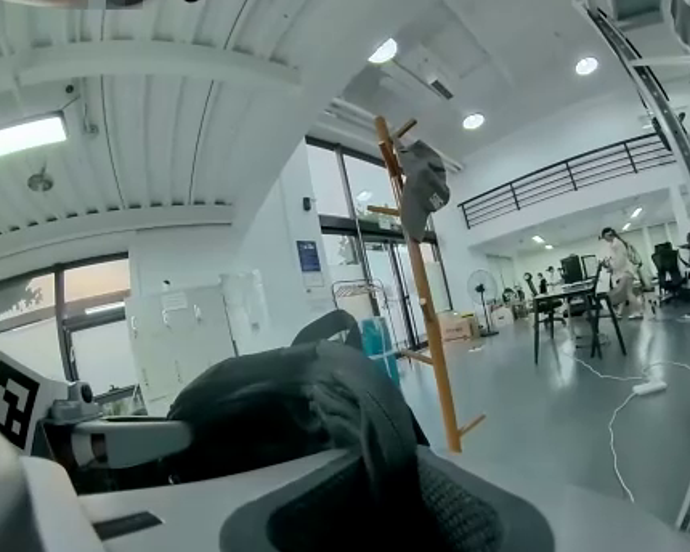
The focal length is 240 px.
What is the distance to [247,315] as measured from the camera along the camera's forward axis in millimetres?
2416

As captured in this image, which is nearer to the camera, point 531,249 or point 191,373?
point 191,373

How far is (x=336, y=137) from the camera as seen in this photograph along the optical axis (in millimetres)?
4755

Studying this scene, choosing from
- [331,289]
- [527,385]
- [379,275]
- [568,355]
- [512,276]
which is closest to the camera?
[527,385]

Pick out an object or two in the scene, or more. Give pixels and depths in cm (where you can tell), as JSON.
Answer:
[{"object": "rack", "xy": [426, 302], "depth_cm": 55.1}, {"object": "bag", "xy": [283, 398]}]

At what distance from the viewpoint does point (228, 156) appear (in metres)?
2.163

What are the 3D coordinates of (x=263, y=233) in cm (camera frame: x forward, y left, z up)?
(318.0, 104.2, 56.0)

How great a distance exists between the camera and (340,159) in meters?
4.787

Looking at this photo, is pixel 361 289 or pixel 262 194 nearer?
pixel 262 194

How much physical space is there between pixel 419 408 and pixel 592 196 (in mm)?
5653

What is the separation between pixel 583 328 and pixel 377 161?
17.197 feet

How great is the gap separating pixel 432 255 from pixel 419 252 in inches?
217.09

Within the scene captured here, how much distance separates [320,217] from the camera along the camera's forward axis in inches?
156.21

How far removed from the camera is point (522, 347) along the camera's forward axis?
281.2 centimetres

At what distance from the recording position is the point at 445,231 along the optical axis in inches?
231.62

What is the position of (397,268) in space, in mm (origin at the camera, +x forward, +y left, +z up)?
(4899, -1051, 163)

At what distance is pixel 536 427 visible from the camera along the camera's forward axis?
3.326 ft

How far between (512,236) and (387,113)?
409.7 centimetres
